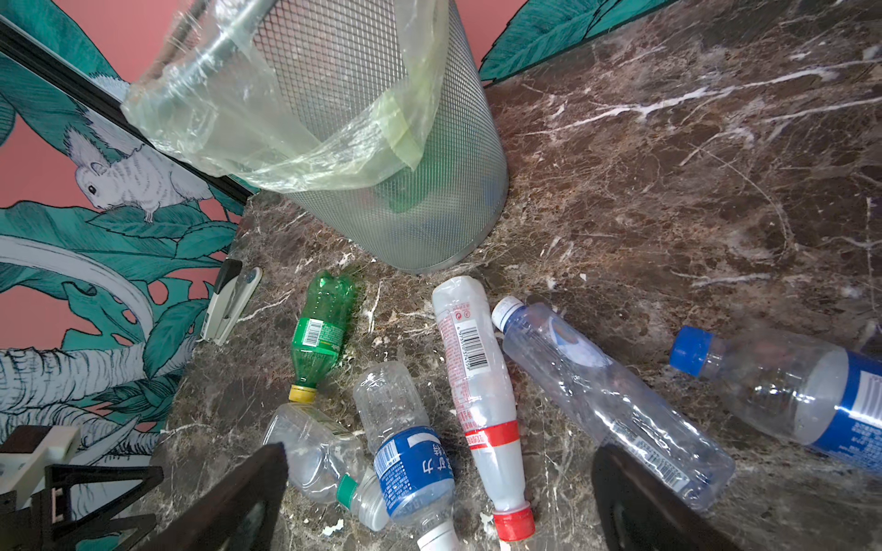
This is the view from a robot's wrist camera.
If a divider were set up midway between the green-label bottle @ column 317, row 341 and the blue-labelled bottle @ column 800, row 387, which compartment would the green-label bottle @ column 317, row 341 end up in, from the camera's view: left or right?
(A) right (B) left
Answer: B
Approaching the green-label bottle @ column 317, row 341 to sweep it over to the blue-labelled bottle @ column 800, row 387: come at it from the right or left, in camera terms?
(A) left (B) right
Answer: A
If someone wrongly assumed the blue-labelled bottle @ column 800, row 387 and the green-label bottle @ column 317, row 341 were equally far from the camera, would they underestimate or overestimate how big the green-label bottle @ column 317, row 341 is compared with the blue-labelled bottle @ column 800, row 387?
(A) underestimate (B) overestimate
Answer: A
